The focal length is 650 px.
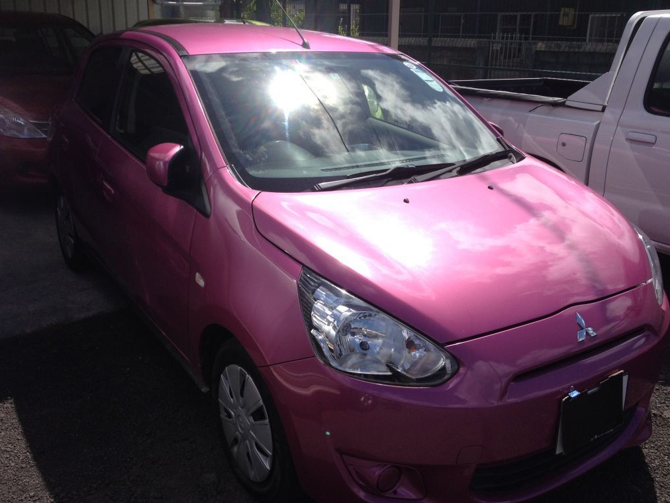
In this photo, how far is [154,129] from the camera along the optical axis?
123 inches

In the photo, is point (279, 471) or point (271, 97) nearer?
point (279, 471)

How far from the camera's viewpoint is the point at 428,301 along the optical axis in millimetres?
2018

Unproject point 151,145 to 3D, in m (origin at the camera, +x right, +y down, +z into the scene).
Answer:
(-0.87, -0.50, 3.10)

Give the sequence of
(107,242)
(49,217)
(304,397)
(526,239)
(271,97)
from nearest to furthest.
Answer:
1. (304,397)
2. (526,239)
3. (271,97)
4. (107,242)
5. (49,217)

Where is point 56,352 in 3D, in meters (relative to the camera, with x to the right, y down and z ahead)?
(-1.53, 0.55, 3.57)

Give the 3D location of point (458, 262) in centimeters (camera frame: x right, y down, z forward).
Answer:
(41, 4, 218)

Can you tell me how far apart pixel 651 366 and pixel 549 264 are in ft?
1.76

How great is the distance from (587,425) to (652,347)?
40 centimetres

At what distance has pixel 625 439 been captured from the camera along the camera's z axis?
2376 mm

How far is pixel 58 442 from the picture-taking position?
9.20 ft

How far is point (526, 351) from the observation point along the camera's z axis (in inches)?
78.1

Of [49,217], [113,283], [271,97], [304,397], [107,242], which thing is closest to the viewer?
[304,397]

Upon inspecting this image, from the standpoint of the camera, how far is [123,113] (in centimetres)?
347

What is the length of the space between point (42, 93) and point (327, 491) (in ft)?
17.8

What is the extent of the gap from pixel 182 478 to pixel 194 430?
314 mm

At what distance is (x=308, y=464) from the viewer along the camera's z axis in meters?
2.07

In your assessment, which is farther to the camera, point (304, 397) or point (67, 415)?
point (67, 415)

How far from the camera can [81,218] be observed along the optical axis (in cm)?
394

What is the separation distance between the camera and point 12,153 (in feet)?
18.8

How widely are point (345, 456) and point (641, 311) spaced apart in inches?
45.8

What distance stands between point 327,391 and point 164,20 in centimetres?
740

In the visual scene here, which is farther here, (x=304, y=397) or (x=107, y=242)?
(x=107, y=242)
